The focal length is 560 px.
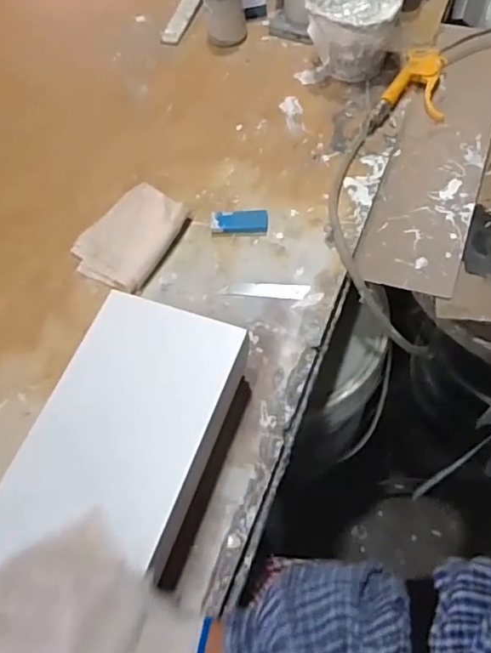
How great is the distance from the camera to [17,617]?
413mm

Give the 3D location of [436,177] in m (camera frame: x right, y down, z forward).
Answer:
(0.245, -0.191, 0.689)

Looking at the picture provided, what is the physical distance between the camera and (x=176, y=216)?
68.4 cm

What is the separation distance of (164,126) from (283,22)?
279mm

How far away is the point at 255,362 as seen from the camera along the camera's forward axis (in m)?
0.61

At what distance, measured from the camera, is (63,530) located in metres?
0.46

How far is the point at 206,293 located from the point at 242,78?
1.264 feet

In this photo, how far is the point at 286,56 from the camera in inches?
32.91

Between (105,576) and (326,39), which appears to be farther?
(326,39)

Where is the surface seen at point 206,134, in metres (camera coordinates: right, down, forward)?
(-0.055, -0.271, 0.771)

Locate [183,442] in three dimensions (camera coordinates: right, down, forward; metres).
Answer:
(-0.051, 0.096, 0.483)

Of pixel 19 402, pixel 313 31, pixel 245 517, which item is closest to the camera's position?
pixel 245 517

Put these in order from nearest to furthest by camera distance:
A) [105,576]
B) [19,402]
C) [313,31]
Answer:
[105,576]
[19,402]
[313,31]

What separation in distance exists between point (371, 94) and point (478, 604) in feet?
2.17

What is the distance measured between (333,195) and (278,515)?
0.55 meters

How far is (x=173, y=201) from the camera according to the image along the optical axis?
2.294 ft

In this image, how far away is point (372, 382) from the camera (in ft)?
2.62

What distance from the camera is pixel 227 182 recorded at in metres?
0.73

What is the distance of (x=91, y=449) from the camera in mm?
491

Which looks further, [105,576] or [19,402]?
[19,402]

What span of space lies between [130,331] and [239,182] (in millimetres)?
295

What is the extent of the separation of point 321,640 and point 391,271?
0.40 metres

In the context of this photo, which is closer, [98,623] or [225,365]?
[98,623]
